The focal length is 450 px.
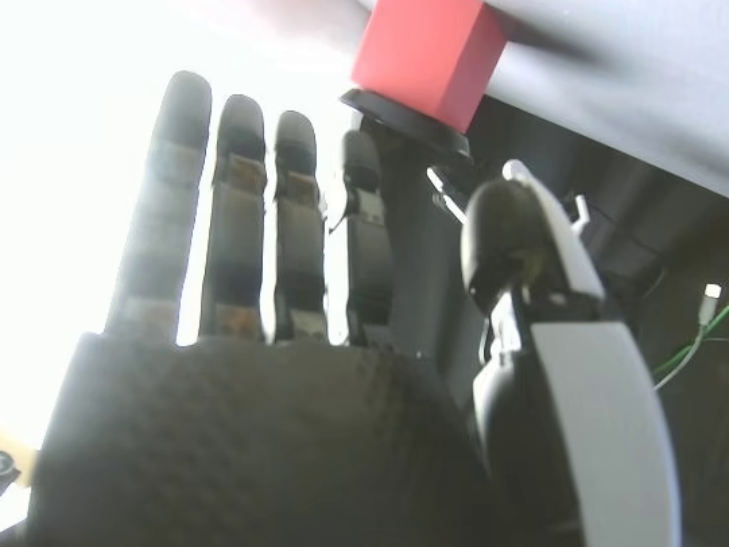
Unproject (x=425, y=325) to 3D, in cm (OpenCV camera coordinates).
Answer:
(17.0, 14.6, 124.9)

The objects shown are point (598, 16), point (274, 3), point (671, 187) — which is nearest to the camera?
point (598, 16)

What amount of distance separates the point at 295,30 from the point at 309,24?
2.4cm

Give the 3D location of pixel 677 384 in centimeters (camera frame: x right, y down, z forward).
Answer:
(72.4, 25.7, 99.3)

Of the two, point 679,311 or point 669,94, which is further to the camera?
point 679,311

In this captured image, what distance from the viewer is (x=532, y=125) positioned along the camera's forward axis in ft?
3.480

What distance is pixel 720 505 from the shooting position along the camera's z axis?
0.953 metres

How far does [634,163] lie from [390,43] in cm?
75.5

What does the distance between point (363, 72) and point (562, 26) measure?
0.651 feet

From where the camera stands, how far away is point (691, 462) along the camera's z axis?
38.68 inches

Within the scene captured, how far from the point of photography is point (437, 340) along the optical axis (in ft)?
4.079

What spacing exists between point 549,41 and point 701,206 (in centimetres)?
72.4

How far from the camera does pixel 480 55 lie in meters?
0.466

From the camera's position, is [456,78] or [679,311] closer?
[456,78]

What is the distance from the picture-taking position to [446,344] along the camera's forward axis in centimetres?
123.6

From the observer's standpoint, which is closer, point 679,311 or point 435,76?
point 435,76

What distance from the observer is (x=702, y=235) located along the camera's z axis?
36.80 inches

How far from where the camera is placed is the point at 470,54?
44.7cm

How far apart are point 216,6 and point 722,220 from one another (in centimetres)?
101.6

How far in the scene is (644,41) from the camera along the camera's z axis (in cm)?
33.3

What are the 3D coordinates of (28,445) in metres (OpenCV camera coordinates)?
(-0.284, 0.145, 0.371)

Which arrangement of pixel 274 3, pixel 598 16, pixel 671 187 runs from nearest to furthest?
pixel 598 16
pixel 274 3
pixel 671 187

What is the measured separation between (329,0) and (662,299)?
92.4cm
